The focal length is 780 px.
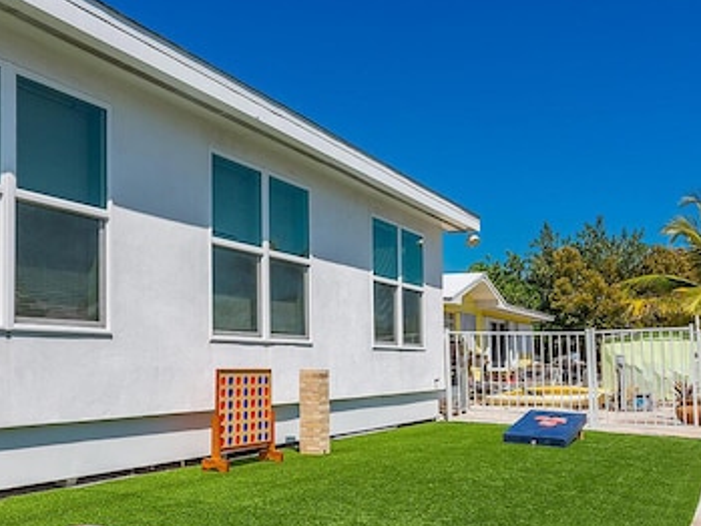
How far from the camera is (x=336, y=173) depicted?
995 cm

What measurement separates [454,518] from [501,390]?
35.5ft

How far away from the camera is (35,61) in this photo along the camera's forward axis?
5660mm

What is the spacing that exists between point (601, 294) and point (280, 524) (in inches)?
1213

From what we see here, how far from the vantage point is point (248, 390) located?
7.35m

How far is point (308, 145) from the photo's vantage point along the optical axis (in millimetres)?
8762

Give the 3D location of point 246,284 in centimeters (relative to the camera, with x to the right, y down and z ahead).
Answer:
(-109, 22, 807)

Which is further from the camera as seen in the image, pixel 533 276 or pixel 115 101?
pixel 533 276

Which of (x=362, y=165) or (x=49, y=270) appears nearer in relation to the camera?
(x=49, y=270)

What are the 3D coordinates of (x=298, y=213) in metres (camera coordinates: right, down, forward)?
(-0.62, -0.57, 9.21)

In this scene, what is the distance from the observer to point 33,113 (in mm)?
5629

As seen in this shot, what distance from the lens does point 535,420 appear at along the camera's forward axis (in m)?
9.92

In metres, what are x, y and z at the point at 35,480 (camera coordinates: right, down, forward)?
(-2.26, 1.56, 5.36)

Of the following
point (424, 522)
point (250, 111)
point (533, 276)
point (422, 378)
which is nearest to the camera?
point (424, 522)

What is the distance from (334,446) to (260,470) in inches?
87.6

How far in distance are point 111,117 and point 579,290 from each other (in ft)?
98.3

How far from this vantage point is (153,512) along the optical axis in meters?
4.70

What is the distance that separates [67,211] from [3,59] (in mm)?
1131

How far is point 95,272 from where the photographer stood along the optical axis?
6.04 metres

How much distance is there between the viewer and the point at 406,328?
12158mm

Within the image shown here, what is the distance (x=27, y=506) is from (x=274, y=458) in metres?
2.95

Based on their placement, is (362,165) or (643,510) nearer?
(643,510)

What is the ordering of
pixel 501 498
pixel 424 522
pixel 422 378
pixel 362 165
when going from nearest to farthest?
pixel 424 522
pixel 501 498
pixel 362 165
pixel 422 378
